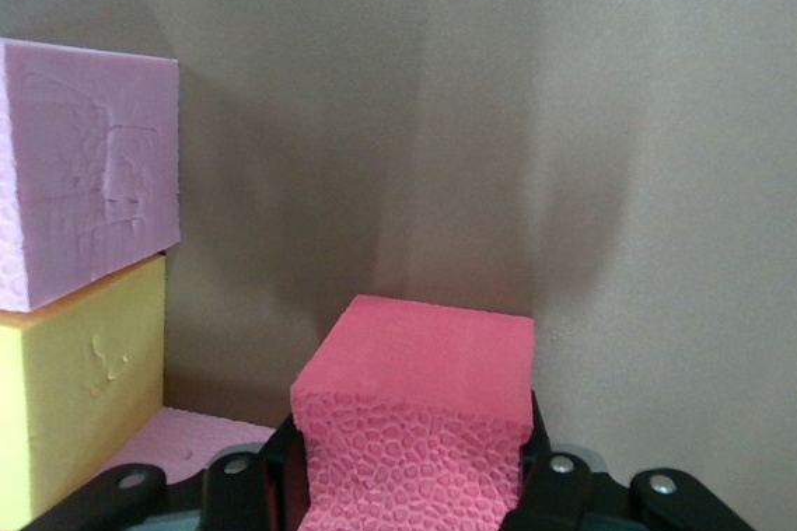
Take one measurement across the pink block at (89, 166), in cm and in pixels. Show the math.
True span ≈ 5.8 cm
Edge pixels: (89, 51), (89, 282)
Span in pixels = 282 - 51 = 231 px
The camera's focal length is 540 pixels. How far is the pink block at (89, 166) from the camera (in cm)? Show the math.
Distance from the camera = focal length · true span / span in pixels = 540 · 5.8 / 231 = 13.6 cm
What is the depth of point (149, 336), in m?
0.181
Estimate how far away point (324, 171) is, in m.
0.173
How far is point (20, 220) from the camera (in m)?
0.118
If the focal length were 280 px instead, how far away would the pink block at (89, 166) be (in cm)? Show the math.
Distance from the camera = focal length · true span / span in pixels = 280 · 5.8 / 231 = 7.0 cm
